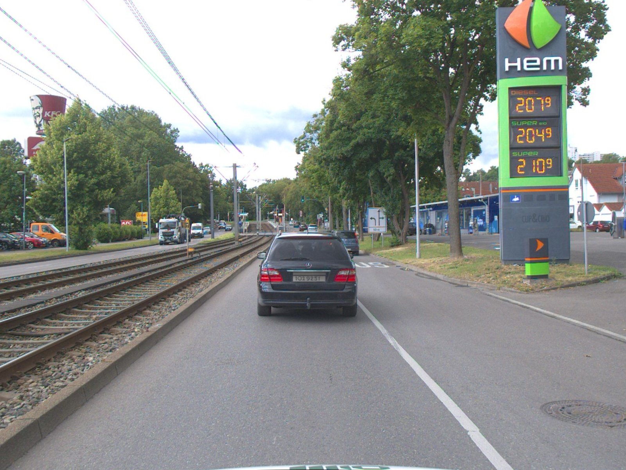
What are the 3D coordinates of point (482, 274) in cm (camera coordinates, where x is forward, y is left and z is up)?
(1819, -486, -108)

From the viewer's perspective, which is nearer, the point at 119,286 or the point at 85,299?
the point at 85,299

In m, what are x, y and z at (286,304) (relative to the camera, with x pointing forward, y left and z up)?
(10.26, 0.44, -1.07)

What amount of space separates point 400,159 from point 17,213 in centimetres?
4111

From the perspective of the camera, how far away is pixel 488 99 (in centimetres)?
2420

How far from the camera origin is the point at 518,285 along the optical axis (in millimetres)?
16032

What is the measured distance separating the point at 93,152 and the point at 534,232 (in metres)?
40.7

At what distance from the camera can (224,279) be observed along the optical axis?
18044 millimetres

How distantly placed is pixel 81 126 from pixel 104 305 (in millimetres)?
42051

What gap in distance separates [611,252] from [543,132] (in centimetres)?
738

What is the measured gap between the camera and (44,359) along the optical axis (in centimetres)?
700

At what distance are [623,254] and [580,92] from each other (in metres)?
6.74

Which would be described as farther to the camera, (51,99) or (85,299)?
(51,99)

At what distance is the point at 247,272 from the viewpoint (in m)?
23.2

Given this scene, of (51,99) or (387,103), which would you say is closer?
(387,103)

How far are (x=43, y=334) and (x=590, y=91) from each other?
22.9 m

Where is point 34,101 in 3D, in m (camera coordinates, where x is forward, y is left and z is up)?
(62.83, 27.84, 12.74)

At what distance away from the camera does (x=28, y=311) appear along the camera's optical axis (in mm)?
11686

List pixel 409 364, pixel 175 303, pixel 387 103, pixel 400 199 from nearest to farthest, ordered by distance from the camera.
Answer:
pixel 409 364, pixel 175 303, pixel 387 103, pixel 400 199

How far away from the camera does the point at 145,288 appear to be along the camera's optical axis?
1704cm

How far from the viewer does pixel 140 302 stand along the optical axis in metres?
13.3

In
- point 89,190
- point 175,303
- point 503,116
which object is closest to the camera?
point 175,303

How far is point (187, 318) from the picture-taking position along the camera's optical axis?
10.8m
